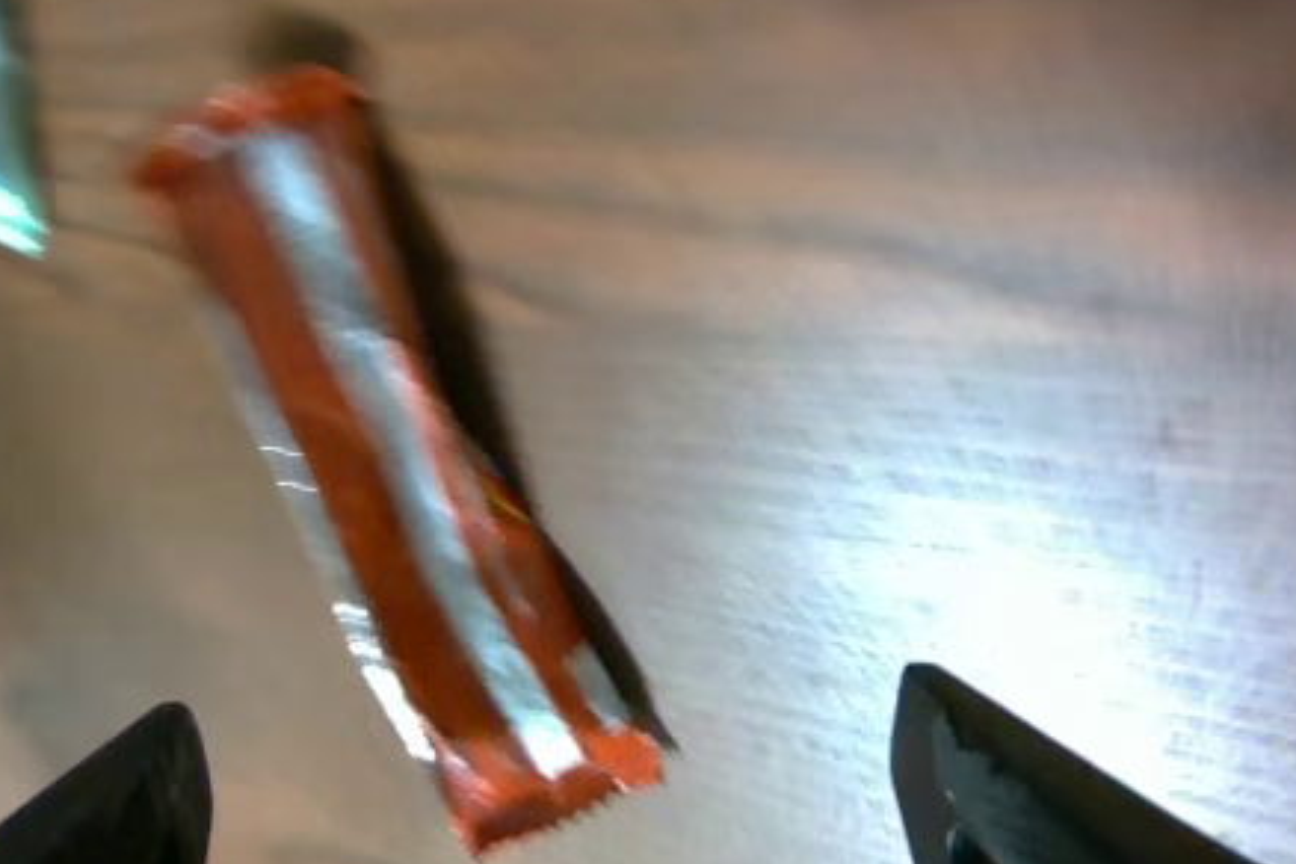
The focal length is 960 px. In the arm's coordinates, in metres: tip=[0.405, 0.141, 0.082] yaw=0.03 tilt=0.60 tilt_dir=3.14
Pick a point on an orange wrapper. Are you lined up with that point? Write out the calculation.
Orange wrapper: pixel (501, 693)
Where the gripper would land if lowered vertically: (832, 439)
Offset right in the image ≈ -0.056 m
Offset up in the image ≈ -0.066 m
Image right, in the arm's axes = (cos(yaw), sin(yaw)) = (cos(0.03), sin(0.03)) = (1.000, 0.030)
Image up, in the arm's axes = (-sin(yaw), cos(yaw)) = (-0.030, 1.000)
Move = offset right × image right + offset up × image up = -0.056 × (1.000, 0.030) + (-0.066) × (-0.030, 1.000) = (-0.054, -0.068) m
Target = tip + move = (0.405, 0.141) + (-0.054, -0.068) = (0.351, 0.073) m
Length of the move = √((-0.054)² + (-0.068)²) = 0.087 m
Lined up (within 0.02 m)? 0.087 ≥ 0.02, so no
